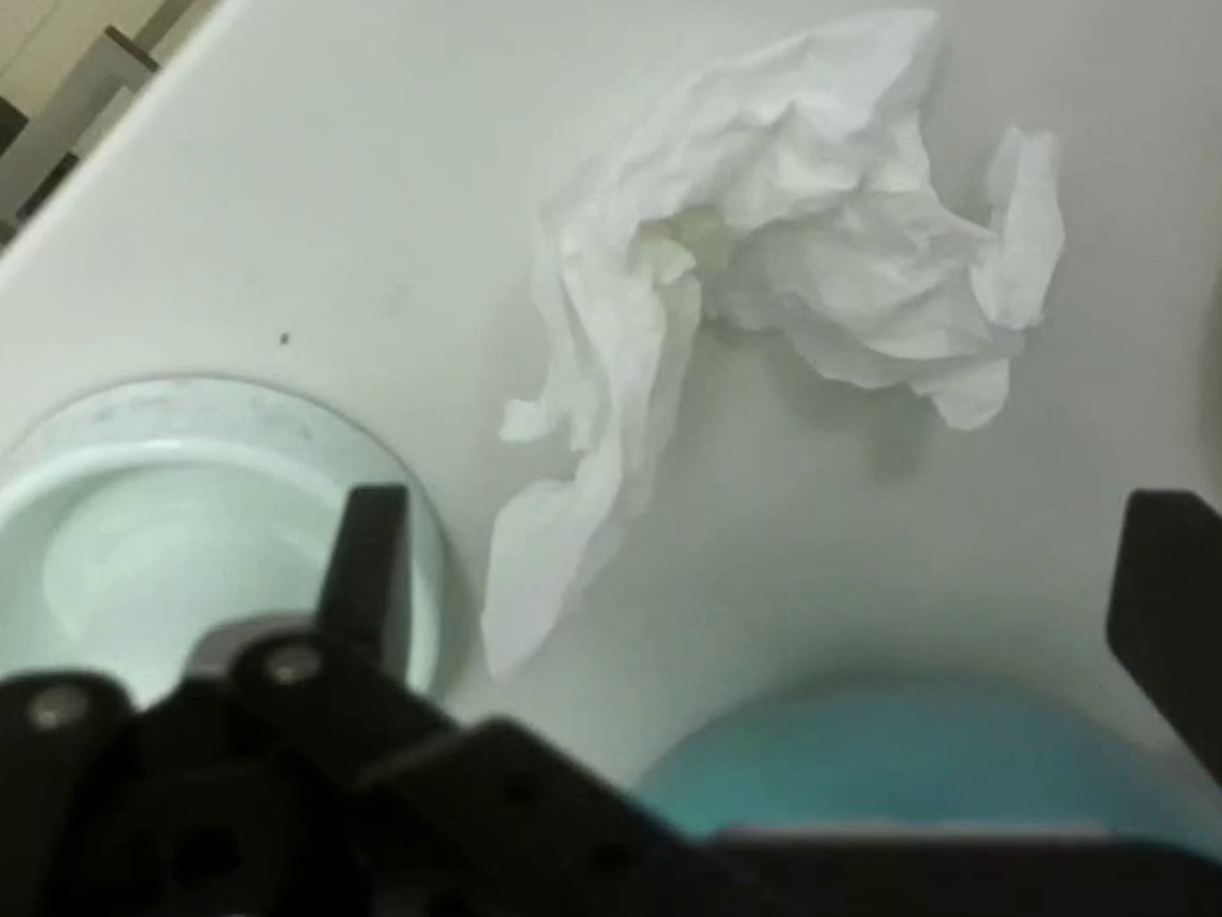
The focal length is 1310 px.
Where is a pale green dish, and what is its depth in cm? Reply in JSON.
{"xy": [154, 530], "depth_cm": 26.3}
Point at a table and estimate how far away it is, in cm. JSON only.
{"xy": [359, 190], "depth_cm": 23.8}
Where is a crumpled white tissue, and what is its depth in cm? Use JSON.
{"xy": [788, 213], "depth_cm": 21.0}
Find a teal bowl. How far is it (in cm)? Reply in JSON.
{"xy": [931, 760], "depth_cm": 24.9}
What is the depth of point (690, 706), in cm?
30.8
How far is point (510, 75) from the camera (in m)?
0.228
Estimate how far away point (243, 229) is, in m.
0.241
